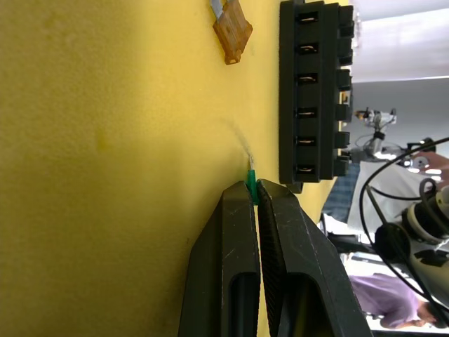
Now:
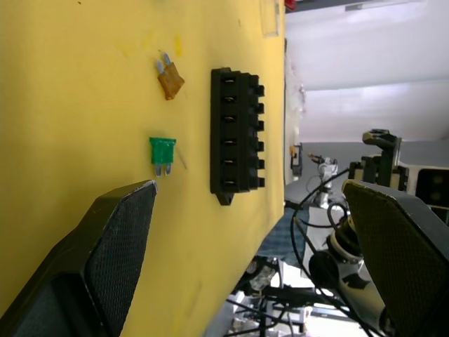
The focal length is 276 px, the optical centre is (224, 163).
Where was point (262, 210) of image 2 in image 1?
hidden
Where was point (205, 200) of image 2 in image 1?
hidden
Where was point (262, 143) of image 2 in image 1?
[347, 110]
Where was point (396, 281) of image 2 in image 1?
on the gripper
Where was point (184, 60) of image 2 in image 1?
out of view
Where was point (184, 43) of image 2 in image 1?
out of view
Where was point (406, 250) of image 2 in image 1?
on the gripper
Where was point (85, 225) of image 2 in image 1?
on the gripper
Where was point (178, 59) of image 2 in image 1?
out of view
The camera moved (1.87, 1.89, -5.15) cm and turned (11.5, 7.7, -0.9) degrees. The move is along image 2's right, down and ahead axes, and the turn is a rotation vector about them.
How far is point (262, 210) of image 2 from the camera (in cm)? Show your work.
Match in image 1: hidden, so can't triangulate
Depth ≈ 38.0 cm
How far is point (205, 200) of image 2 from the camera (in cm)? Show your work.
Match in image 1: hidden, so can't triangulate
Depth ≈ 18.5 cm
